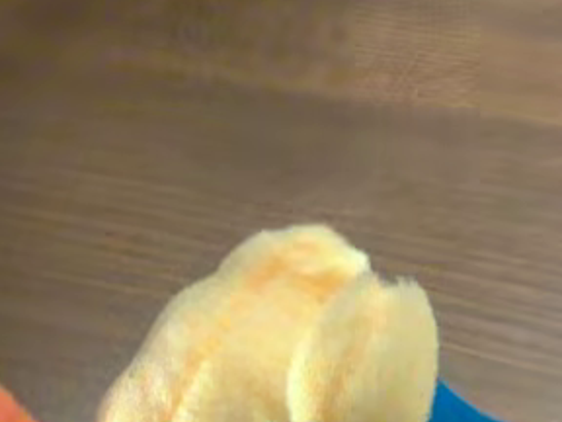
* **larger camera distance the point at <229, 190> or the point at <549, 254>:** The point at <229, 190>.
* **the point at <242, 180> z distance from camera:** 31cm.
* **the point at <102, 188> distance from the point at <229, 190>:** 7cm.
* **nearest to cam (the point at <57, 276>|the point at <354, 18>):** The point at <354, 18>.
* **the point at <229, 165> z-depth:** 31cm.
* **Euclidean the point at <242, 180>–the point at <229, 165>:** 1cm.
